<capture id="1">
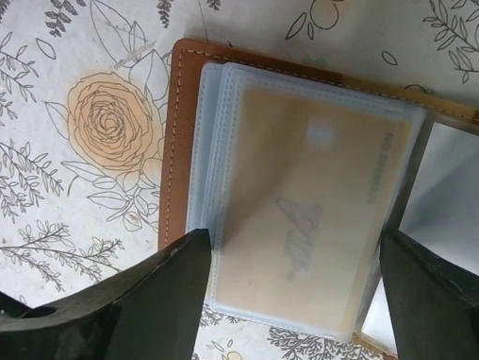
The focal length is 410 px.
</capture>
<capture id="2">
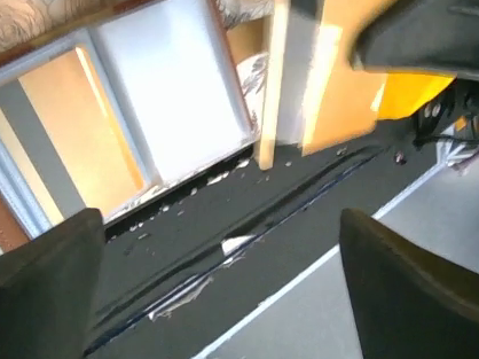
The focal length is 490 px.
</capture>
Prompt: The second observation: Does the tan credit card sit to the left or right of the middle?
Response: Left.

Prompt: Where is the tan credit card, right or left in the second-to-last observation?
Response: Right.

